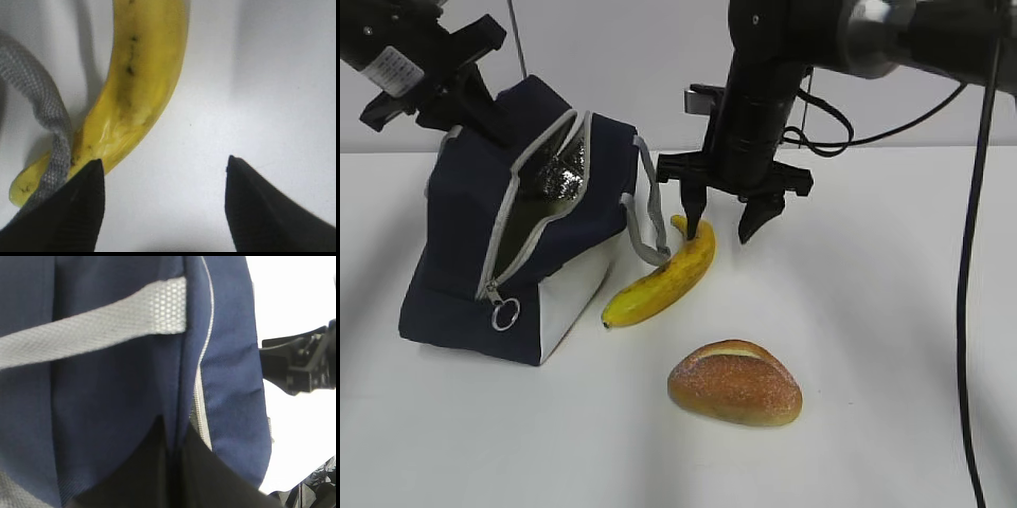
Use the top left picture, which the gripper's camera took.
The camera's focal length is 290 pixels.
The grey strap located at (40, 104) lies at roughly fourteen centimetres from the camera.
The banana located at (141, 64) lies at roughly fourteen centimetres from the camera.
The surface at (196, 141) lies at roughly nineteen centimetres from the camera.
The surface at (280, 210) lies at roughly eight centimetres from the camera.
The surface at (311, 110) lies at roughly seventeen centimetres from the camera.
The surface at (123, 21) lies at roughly fourteen centimetres from the camera.
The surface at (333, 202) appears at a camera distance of nineteen centimetres.
